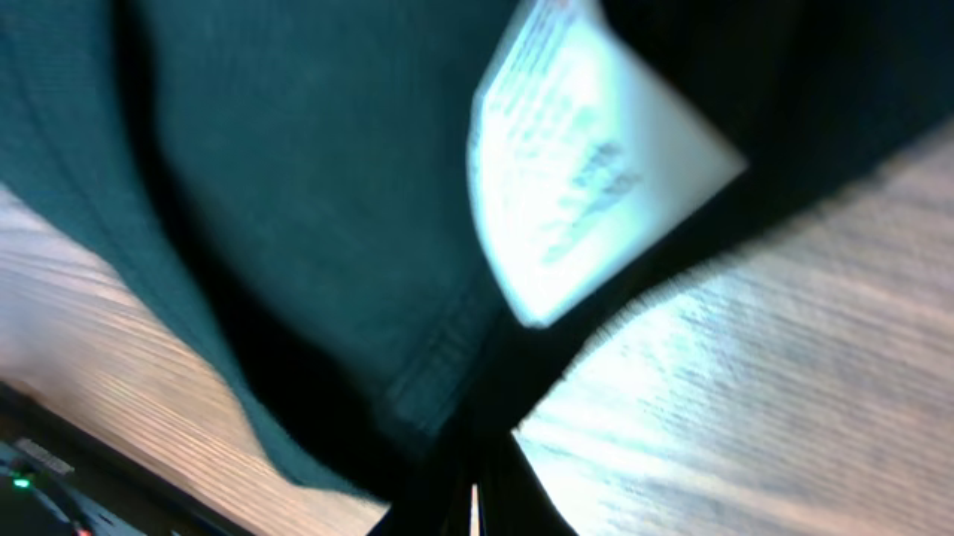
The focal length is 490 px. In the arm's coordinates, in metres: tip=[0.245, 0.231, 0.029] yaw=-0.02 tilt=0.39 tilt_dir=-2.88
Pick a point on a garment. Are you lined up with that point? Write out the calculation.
Garment: at (233, 133)
Spot straight below the gripper: (526, 332)
Gap right in the picture ≈ -0.096 m
Gap up in the picture ≈ 0.039 m
Picture right, in the arm's axes = (cos(yaw), sin(yaw)) = (cos(-0.02), sin(-0.02)) = (1.000, -0.020)
Picture up, in the arm's axes = (-sin(yaw), cos(yaw)) = (0.020, 1.000)
Move = gap right × picture right + gap up × picture up = -0.096 × (1.000, -0.020) + 0.039 × (0.020, 1.000) = (-0.095, 0.041) m
New position = tip + move = (0.245, 0.231) + (-0.095, 0.041) = (0.150, 0.272) m
Distance to move = √((-0.095)² + 0.041²) = 0.103 m
Lined up (within 0.02 m)? 0.103 ≥ 0.02, so no
